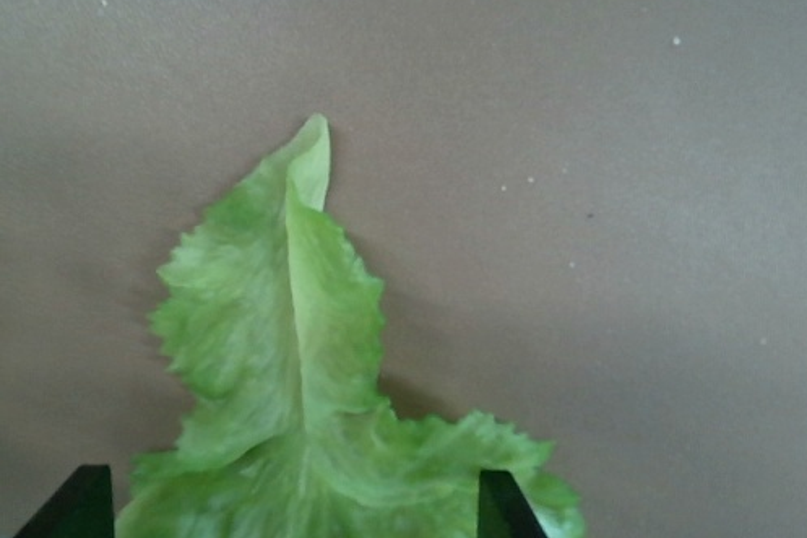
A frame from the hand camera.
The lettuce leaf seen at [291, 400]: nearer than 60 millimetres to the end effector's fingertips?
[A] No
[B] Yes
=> [B]
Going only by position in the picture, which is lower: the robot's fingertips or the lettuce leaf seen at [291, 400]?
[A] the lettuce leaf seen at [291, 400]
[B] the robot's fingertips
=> [B]
